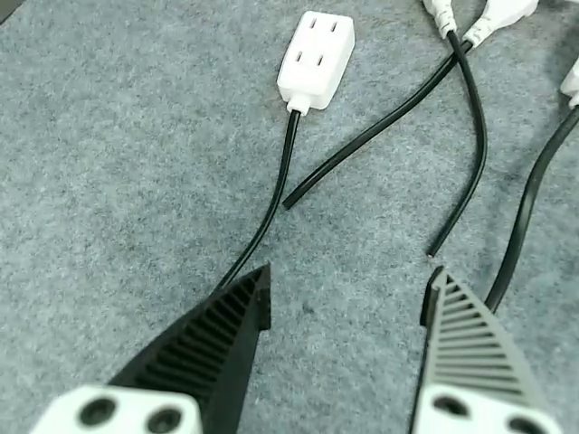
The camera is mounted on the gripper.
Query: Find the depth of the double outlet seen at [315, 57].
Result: 21.8 cm
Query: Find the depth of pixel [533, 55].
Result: 21.3 cm
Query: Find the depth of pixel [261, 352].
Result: 18.3 cm
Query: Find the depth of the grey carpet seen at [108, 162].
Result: 22.9 cm
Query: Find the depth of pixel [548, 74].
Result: 20.8 cm
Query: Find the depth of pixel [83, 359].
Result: 19.4 cm
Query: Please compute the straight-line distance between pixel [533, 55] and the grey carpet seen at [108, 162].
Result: 23.3 cm
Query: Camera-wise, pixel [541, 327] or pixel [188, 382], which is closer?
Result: pixel [188, 382]
